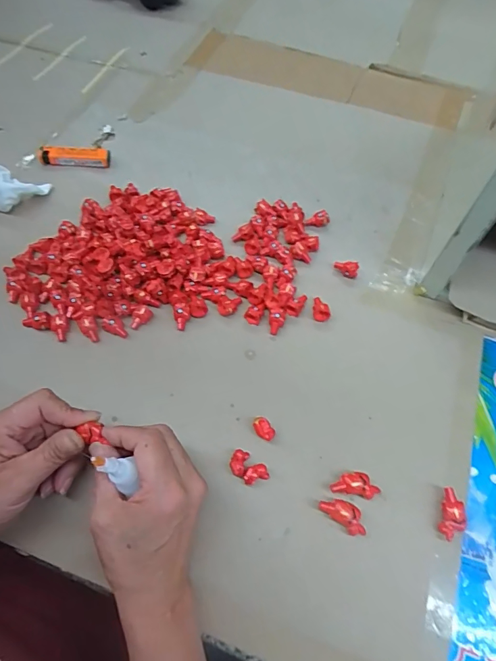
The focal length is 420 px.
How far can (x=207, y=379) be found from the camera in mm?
385

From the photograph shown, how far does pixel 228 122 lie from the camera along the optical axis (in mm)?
515

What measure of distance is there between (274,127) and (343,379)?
1.052ft

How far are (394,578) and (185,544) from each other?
162 millimetres

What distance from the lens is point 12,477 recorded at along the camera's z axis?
28.7 centimetres

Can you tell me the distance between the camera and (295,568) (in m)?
0.324

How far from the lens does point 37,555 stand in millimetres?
328

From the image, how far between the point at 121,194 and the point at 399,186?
1.100 ft

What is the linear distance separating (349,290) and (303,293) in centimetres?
5.3

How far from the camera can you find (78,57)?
61.3 cm

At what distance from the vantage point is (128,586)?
26.9cm

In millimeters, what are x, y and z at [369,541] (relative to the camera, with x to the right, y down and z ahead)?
(95, 164, 328)

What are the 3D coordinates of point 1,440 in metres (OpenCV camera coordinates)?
(-0.172, 0.077, 0.294)

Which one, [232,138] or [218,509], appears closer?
[218,509]

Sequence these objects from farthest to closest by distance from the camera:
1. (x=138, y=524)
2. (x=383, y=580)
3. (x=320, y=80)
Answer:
1. (x=320, y=80)
2. (x=383, y=580)
3. (x=138, y=524)

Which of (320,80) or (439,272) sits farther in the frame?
(320,80)

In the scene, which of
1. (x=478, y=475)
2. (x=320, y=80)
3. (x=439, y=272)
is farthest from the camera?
(x=320, y=80)

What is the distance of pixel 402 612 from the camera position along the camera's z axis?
30.7 cm

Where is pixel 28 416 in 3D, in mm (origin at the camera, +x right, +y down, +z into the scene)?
(-156, 61, 299)

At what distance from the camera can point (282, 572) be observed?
32.4cm

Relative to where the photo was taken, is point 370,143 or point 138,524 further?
point 370,143

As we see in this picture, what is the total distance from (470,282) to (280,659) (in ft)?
1.206

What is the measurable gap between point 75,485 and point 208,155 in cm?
39.1
